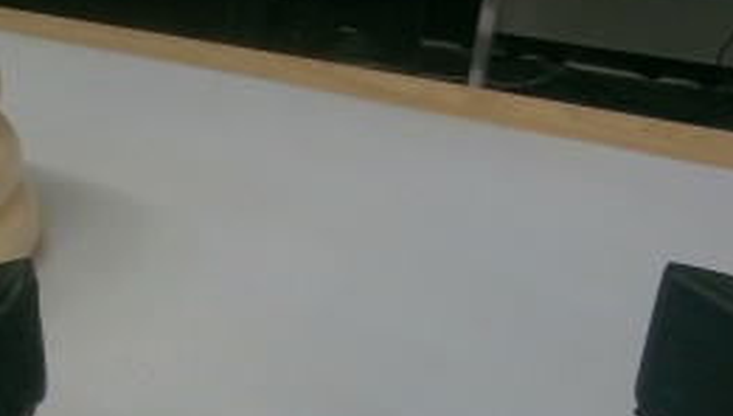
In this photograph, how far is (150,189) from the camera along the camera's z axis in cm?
31.2

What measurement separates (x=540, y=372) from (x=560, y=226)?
0.10 metres

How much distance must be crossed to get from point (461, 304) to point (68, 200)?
201 millimetres

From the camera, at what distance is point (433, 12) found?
6.197 ft

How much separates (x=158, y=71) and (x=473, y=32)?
5.115 feet

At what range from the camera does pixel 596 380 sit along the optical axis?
23.0 cm

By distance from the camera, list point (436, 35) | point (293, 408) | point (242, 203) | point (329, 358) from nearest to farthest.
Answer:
1. point (293, 408)
2. point (329, 358)
3. point (242, 203)
4. point (436, 35)

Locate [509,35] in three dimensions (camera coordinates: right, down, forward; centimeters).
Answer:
(37.1, -45.6, 172.7)

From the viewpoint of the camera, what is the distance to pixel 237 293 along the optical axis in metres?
0.25

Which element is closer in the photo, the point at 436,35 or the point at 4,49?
the point at 4,49

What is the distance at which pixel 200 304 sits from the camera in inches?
9.65

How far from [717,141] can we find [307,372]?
346 millimetres

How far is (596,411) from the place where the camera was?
8.58 inches

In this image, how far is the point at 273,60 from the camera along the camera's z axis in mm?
521

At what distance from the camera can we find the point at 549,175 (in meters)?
0.35

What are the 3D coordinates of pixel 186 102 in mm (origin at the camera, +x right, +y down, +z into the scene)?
(-120, -70, 400)

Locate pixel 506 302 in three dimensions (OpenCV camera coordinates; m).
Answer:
(0.057, 0.039, 0.262)

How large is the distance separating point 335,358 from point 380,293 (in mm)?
42

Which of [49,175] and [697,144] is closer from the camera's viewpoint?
[49,175]

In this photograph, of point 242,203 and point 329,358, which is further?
point 242,203

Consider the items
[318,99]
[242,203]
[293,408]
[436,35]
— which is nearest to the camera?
[293,408]

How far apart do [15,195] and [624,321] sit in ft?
0.84

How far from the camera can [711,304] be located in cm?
7.8
